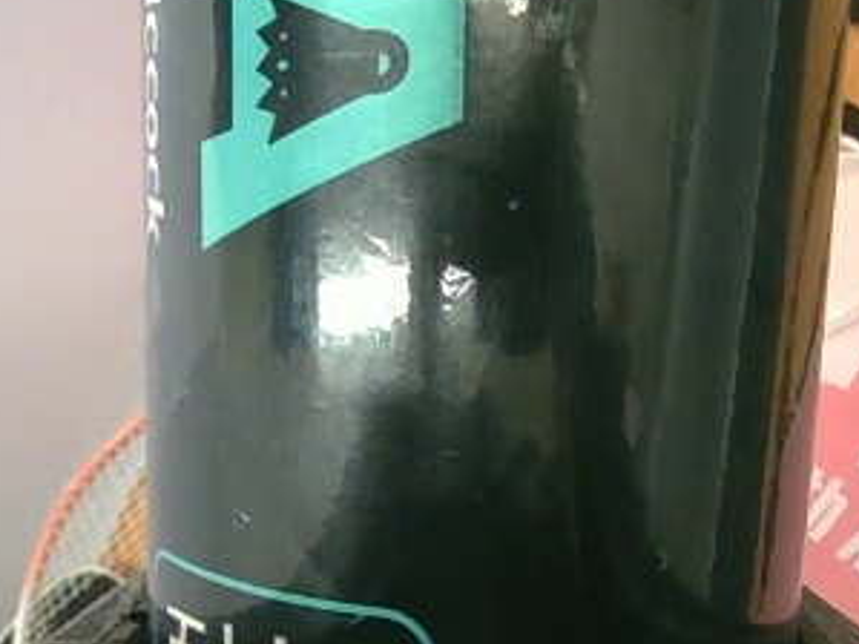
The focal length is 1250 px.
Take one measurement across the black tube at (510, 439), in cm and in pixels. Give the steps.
True span ≈ 5.4 cm
Endpoints: (150, 439), (805, 439)
Span in pixels = 805 − 150 = 655 px
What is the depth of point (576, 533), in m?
0.092
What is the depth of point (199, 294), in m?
0.096
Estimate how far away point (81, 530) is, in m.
0.701
